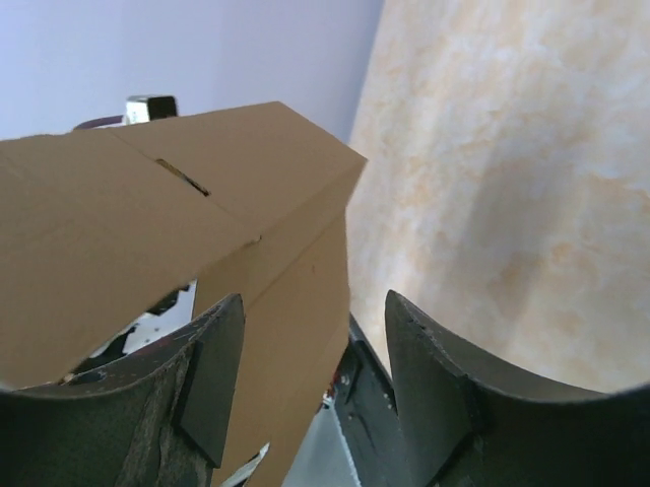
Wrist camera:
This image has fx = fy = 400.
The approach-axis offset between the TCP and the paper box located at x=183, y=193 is 4.7 cm.
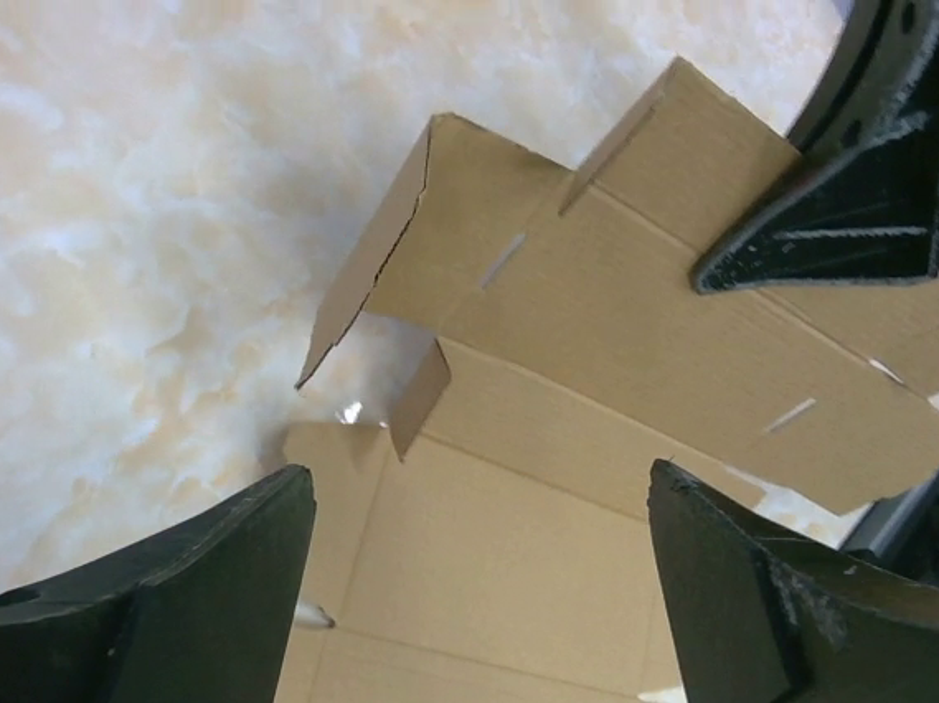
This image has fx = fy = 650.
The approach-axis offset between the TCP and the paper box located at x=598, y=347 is 11.9 cm.
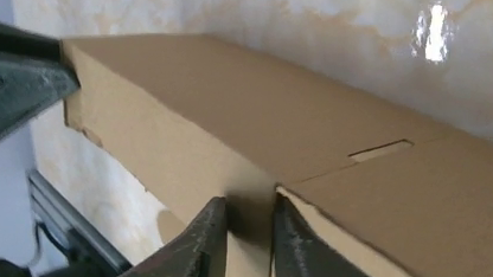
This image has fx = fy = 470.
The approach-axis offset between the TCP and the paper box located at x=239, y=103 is 4.3 cm.
